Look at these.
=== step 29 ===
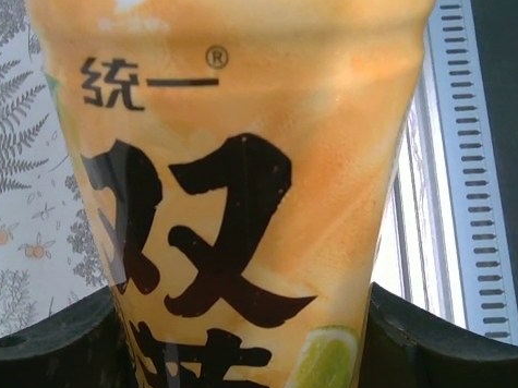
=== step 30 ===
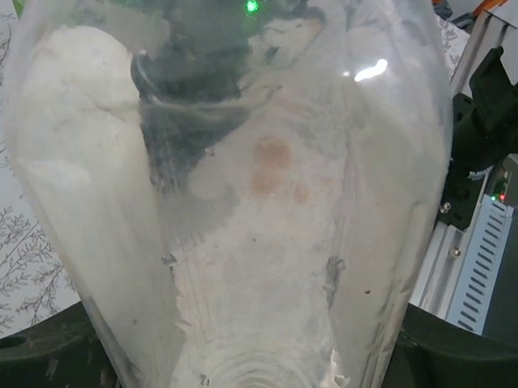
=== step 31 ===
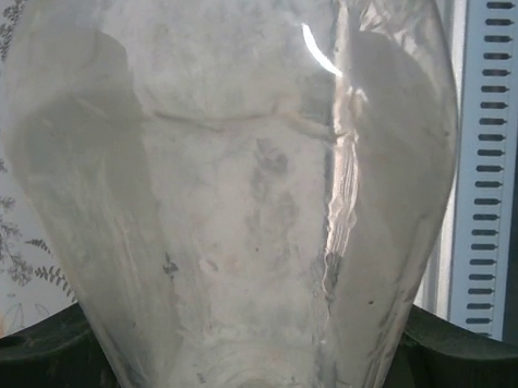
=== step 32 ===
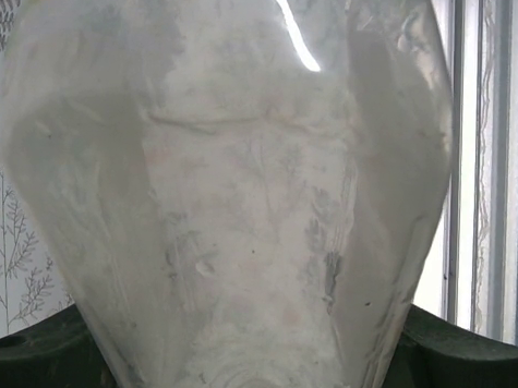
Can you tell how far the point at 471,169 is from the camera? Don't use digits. thirty centimetres
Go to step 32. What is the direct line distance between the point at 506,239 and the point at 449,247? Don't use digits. four centimetres
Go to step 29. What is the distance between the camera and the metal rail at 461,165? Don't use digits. thirty-six centimetres
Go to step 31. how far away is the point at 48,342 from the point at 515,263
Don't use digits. thirty-three centimetres
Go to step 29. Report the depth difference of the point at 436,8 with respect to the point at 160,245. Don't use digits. thirty-three centimetres
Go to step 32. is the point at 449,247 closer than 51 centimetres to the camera yes
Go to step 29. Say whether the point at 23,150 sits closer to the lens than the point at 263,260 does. no
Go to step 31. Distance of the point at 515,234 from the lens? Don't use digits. thirty-one centimetres
